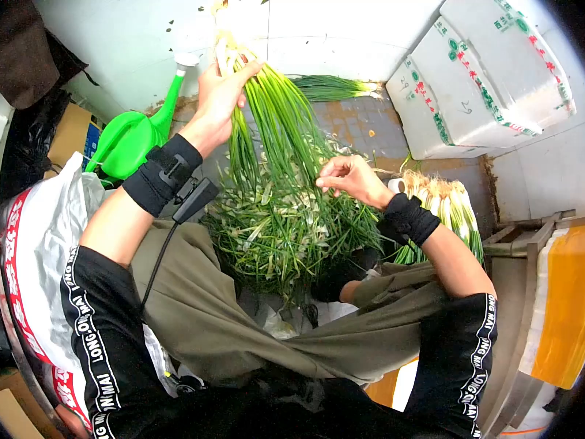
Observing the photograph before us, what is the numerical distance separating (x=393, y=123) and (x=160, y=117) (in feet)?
3.12

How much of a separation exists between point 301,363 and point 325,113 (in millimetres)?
860

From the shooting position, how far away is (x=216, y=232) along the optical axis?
2.446ft

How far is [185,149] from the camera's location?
22.4cm

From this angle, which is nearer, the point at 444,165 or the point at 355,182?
the point at 355,182

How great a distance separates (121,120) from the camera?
493mm

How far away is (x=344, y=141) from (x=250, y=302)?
2.346 feet

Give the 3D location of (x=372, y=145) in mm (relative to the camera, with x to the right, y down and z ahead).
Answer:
(334, -302, 852)

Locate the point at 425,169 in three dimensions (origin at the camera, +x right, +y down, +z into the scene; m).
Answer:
(0.635, -0.234, 0.908)

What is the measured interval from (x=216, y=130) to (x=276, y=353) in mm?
356

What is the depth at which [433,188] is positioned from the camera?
2.188ft

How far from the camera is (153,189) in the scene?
0.21m

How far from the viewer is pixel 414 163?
35.36 inches

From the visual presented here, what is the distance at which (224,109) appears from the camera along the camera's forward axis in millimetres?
235

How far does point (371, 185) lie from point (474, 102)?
1.693 feet

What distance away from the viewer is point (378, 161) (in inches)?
33.73

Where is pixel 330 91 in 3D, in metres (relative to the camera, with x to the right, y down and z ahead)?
(0.174, -0.545, 0.839)

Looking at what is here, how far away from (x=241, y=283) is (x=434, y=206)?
0.72 metres

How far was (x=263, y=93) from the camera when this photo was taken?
0.29 meters
